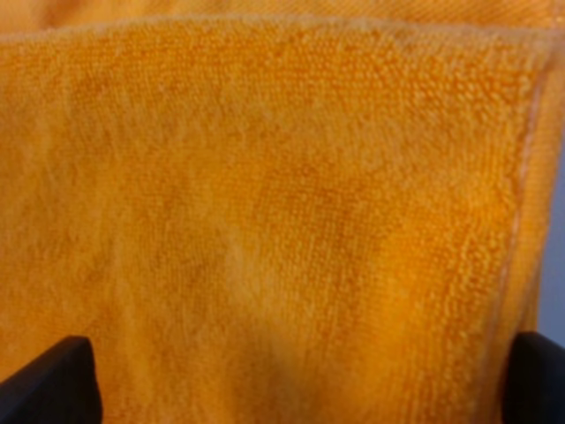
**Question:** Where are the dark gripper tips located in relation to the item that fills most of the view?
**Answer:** The dark gripper tips are at the lower left and lower right, on either side of much of the orange cloth.

**Question:** what depth is the towel located at x=283, y=194 at
Report lengths in cm. Just the number.
**Answer:** 14.2

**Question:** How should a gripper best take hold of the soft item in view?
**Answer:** It should pinch a fold or an edge of the fabric gently but firmly, and lift slowly so that the fabric does not slip.

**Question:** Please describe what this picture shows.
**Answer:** The picture is a slightly blurred close-up of an orange terry-cloth towel with a hemmed edge, with dark gripper tips visible in the lower corners and a greyish surface at the right.

**Question:** Say the depth of pixel x=195, y=297. Report lengths in cm. Just the number.
**Answer:** 15.9

**Question:** How much distance separates the camera from pixel x=213, y=172, in cm? Just the number.
**Answer:** 15.3

